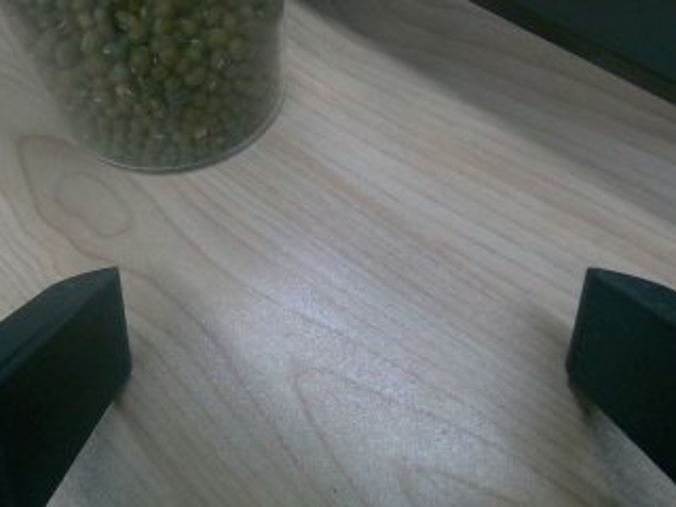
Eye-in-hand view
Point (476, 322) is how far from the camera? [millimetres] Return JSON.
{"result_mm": 96}
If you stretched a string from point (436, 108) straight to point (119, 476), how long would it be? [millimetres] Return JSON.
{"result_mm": 111}
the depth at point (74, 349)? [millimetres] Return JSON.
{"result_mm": 63}
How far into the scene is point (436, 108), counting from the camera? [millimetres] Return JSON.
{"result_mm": 123}
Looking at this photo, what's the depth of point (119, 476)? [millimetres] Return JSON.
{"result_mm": 79}
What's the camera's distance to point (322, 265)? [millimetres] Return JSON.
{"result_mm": 101}
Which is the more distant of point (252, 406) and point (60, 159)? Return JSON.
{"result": "point (60, 159)"}
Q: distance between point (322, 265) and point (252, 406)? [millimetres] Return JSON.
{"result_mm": 33}
